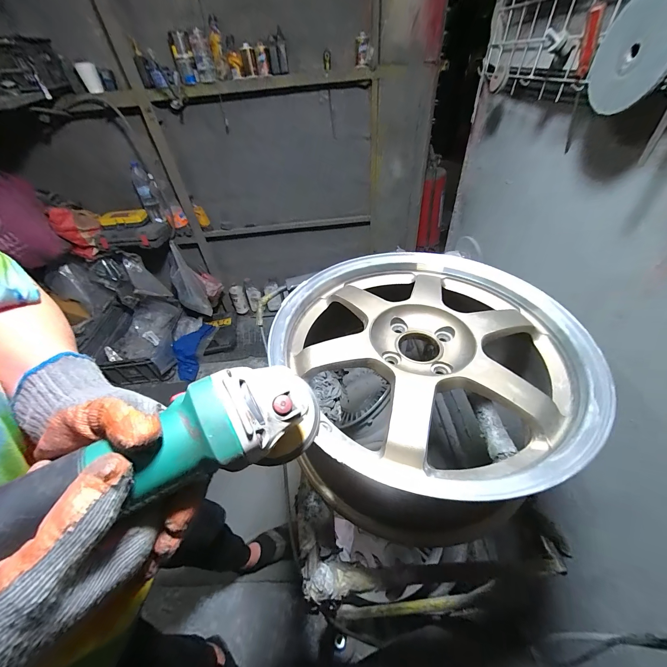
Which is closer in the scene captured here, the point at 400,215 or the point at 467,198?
the point at 467,198

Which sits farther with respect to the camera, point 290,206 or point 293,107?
point 290,206

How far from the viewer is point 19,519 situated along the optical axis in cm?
15.9

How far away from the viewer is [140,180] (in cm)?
126.3

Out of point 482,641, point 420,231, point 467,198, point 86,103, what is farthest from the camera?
point 420,231

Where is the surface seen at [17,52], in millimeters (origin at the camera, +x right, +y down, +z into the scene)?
(-1008, -898, 914)

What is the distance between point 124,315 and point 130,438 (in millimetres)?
1737

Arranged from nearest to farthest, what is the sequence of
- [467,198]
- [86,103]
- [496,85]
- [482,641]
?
1. [482,641]
2. [496,85]
3. [467,198]
4. [86,103]

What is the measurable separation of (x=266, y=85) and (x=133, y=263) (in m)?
0.973

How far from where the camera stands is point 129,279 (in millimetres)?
1410

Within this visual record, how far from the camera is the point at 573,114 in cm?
55.0

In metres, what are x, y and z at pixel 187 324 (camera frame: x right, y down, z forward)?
(-0.823, -0.053, 1.614)

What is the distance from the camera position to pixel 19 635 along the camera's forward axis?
13.7 centimetres

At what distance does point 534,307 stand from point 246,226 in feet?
4.558

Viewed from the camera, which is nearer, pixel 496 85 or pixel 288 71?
pixel 496 85

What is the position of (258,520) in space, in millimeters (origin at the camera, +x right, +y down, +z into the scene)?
(-271, 676, 1033)

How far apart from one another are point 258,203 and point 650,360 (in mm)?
1516

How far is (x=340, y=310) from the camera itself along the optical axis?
516 millimetres

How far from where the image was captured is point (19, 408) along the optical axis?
0.242 metres

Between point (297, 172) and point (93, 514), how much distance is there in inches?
62.84

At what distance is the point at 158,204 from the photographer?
4.312ft

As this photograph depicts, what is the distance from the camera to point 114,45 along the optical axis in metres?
0.999

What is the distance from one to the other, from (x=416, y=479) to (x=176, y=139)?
156.5 centimetres
